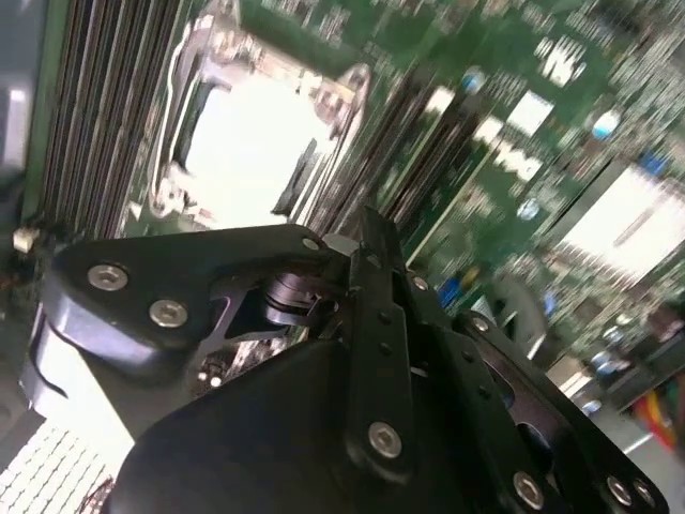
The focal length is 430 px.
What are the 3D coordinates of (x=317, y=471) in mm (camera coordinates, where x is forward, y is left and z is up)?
(63, 4, -32)

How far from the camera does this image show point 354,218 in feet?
0.640

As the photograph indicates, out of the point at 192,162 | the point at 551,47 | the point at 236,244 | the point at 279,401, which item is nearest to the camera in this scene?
the point at 279,401

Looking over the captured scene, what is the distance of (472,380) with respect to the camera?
88mm

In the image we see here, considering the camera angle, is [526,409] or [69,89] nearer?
[526,409]

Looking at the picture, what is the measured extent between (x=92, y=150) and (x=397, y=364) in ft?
0.576

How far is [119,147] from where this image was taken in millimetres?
187

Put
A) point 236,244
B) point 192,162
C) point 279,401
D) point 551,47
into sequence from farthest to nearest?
point 192,162
point 551,47
point 236,244
point 279,401

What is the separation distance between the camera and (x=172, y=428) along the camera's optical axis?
0.198ft

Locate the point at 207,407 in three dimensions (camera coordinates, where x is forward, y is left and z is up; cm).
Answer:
(6.6, 2.1, -2.4)

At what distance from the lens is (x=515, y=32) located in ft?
0.507

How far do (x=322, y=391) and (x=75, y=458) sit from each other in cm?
19.7

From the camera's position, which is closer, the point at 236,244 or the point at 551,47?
the point at 236,244

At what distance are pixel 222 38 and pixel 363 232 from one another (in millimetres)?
92

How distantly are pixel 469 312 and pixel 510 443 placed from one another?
55mm

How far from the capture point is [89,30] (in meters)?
0.163

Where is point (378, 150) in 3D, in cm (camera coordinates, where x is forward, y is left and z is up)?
(17.8, -1.6, 4.3)

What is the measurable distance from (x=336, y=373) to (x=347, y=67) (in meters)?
0.126

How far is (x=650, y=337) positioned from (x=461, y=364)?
0.179m

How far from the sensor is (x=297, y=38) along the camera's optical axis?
16.1 cm

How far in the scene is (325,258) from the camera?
4.79 inches

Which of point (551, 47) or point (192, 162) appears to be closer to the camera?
point (551, 47)

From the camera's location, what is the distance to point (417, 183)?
0.184 metres
